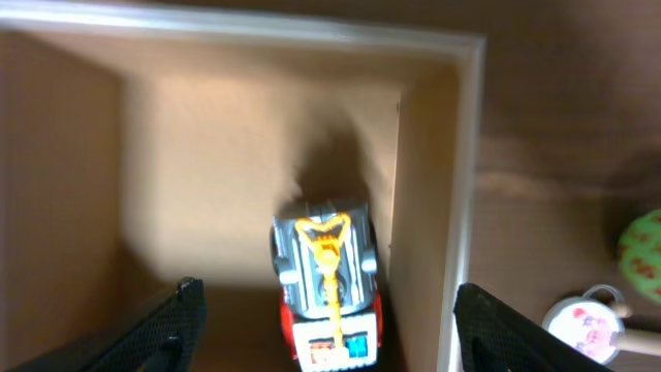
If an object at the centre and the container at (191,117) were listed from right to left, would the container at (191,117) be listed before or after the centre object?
After.

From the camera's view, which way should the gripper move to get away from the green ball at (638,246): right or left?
Left.

